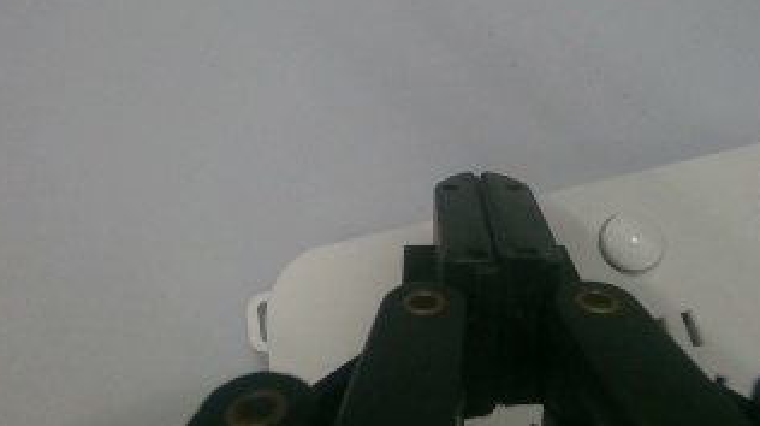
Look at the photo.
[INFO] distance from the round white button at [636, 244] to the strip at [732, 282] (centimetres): 2
